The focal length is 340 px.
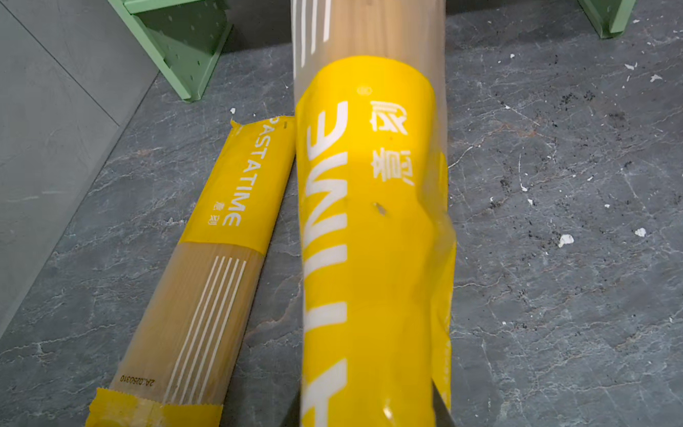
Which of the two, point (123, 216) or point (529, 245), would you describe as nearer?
point (529, 245)

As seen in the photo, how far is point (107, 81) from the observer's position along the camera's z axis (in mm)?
531

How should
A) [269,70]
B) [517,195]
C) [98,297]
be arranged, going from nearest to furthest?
1. [517,195]
2. [98,297]
3. [269,70]

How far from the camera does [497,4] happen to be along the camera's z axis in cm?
41.3

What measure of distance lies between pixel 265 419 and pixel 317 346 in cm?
21.5

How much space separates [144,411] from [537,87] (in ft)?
1.363

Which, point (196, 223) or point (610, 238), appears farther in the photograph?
point (196, 223)

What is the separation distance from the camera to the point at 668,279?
21.6 centimetres

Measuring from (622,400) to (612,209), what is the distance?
0.128 metres

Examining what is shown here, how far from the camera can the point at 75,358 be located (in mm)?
308

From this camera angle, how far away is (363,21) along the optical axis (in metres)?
0.108

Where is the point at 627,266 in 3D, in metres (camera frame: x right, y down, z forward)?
(0.201, 0.035, 0.227)

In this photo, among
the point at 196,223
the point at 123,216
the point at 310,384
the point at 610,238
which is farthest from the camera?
the point at 123,216

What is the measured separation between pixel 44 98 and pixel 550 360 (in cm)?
59.6

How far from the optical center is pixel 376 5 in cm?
11.2

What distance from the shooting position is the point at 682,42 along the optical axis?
12.36 inches

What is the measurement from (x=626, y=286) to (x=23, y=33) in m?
0.655

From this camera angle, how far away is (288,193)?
13.47 inches

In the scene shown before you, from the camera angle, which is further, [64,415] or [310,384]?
[64,415]

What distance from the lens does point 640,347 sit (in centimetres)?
20.2

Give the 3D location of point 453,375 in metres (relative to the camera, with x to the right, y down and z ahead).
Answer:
(0.074, 0.099, 0.224)

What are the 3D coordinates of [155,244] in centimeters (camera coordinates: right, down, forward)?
(-17.9, 2.8, 35.1)

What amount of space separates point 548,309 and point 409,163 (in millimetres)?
207
